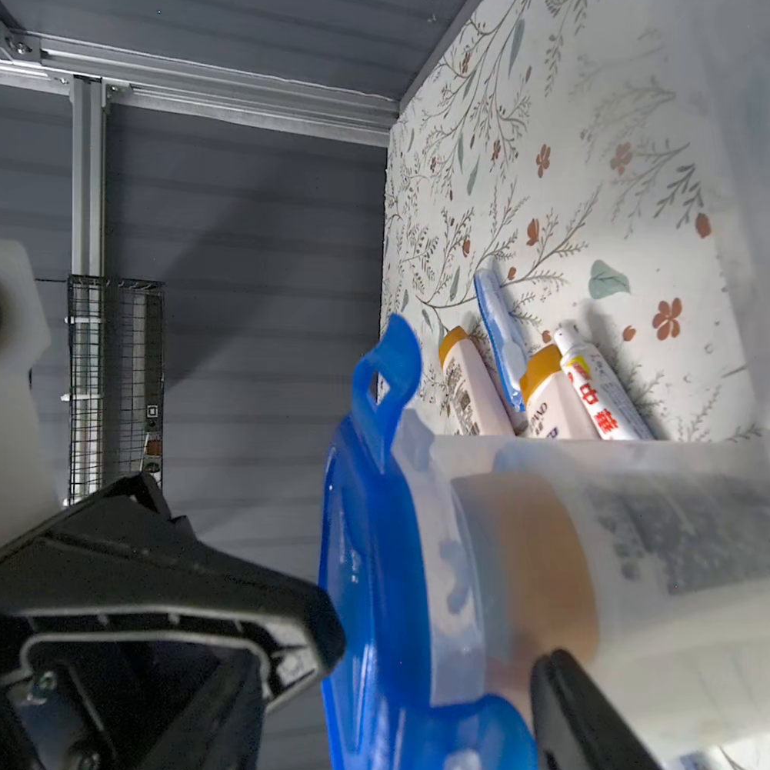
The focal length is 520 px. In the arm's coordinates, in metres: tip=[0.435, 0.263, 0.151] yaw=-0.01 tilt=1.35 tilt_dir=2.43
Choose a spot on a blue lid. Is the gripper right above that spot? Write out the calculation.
Blue lid: at (435, 768)
Where the gripper would land: (697, 653)
Gap right in the picture: about 0.010 m (as if seen from straight overhead; perspective puts the point's pixel left of the landing spot)
Gap up in the picture: about -0.010 m
Picture right, in the arm's axes = (cos(yaw), sin(yaw)) = (cos(-0.01), sin(-0.01)) = (1.000, -0.010)
Picture up, in the arm's axes = (-sin(yaw), cos(yaw)) = (0.010, 1.000)
Move = gap right * picture right + gap up * picture up = 0.010 * (1.000, -0.010) + (-0.010) * (0.010, 1.000) = (0.010, -0.010) m
Goal = tip + move = (0.435, 0.263) + (0.010, -0.010) = (0.445, 0.253) m
Distance to move = sqrt(0.010^2 + (-0.010)^2) = 0.014 m
Lined up (within 0.02 m)? 0.014 < 0.02, so yes
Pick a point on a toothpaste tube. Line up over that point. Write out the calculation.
Toothpaste tube: at (583, 364)
Where the gripper would land: (697, 653)
Gap right in the picture: about -0.106 m
Gap up in the picture: about 0.092 m
Picture right, in the arm's axes = (cos(yaw), sin(yaw)) = (cos(-0.01), sin(-0.01)) = (1.000, -0.010)
Picture up, in the arm's axes = (-sin(yaw), cos(yaw)) = (0.010, 1.000)
Move = gap right * picture right + gap up * picture up = -0.106 * (1.000, -0.010) + 0.092 * (0.010, 1.000) = (-0.105, 0.093) m
Goal = tip + move = (0.435, 0.263) + (-0.105, 0.093) = (0.330, 0.356) m
Distance to move = sqrt((-0.105)^2 + 0.093^2) = 0.140 m
Lined up already (within 0.02 m)? 0.140 >= 0.02, so no
